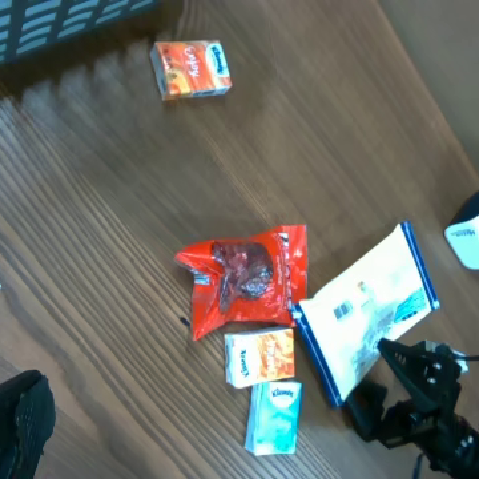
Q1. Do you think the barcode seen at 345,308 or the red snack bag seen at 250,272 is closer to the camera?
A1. Closer: the red snack bag

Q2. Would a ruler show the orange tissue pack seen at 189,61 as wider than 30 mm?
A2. yes

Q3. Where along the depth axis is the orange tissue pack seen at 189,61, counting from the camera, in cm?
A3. Roughly 43.6 cm.

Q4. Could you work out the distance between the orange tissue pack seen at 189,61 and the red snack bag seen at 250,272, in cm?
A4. That's roughly 22.1 cm.

